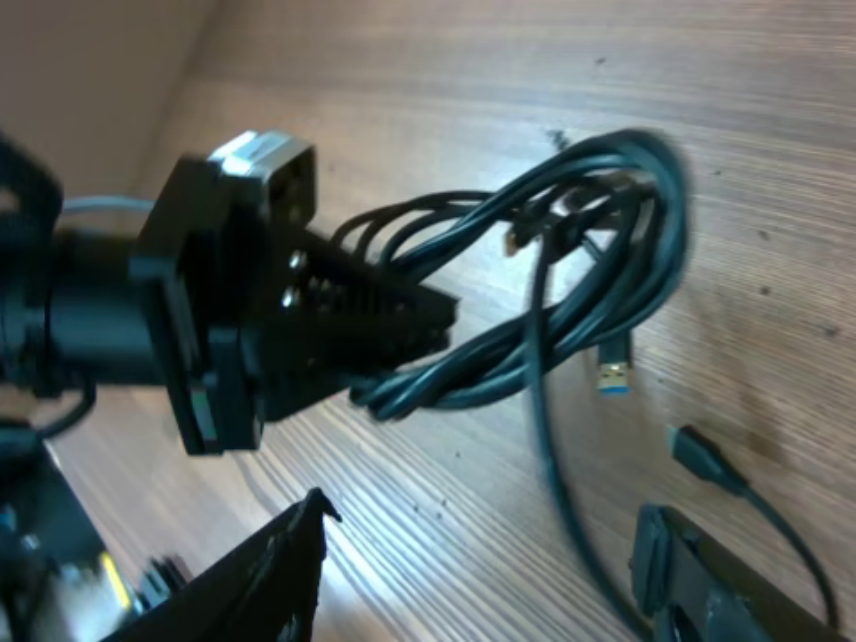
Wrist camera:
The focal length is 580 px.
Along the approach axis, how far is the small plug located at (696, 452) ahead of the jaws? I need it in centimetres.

18.3 cm

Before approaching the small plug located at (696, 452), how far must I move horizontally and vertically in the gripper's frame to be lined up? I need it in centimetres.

11.3 cm to the right, 12.4 cm down

